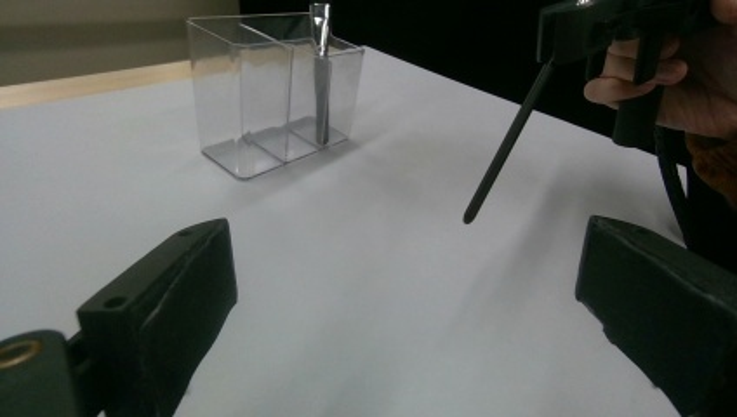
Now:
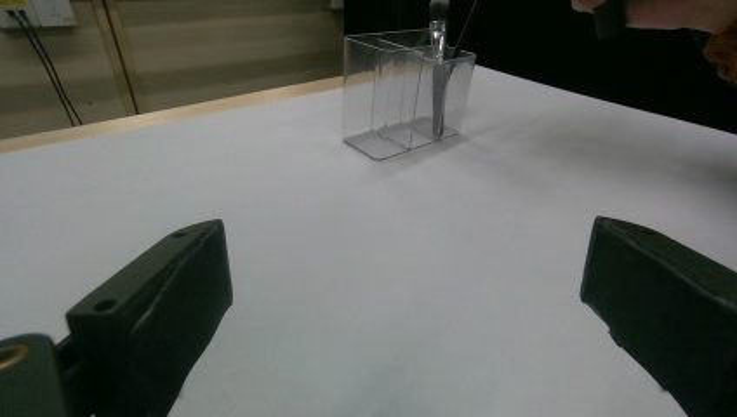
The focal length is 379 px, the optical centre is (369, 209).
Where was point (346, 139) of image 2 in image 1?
[205, 150]
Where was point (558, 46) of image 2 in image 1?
[460, 33]
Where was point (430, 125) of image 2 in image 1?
[313, 130]
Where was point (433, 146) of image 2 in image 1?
[317, 157]
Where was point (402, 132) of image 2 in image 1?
[277, 139]
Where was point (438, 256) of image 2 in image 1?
[309, 322]
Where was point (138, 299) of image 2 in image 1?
on the gripper
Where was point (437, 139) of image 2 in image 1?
[321, 148]
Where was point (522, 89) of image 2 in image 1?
[422, 82]
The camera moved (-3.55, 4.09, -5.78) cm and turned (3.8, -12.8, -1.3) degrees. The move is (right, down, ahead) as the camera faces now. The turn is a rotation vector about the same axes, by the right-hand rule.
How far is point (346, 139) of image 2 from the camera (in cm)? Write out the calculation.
Match in image 1: (205, 150)
Lens distortion: small
Without the rotation = (205, 150) rotated by (-3.8, 12.8, 1.3) degrees = (300, 176)
Parallax in x = 300 - 346 = -46 px
Pixels from centre = 300 - 369 = -69 px
Depth = (focal length * move right - pixels from centre * move ahead) / parallax = (379 * (-3.55) - (-69) * (-5.78)) / (-46) = (-1345.45 - 398.82) / (-46) = -1744.27 / (-46) = 37.9 cm
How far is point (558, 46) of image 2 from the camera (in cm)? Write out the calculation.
Match in image 1: (460, 33)
Lens distortion: small
Without the rotation = (460, 33) rotated by (-3.8, 12.8, 1.3) degrees = (556, 53)
Parallax in y = 53 - 46 = 7 px, too small to triangulate
Depth by eye ~ 89.0 cm
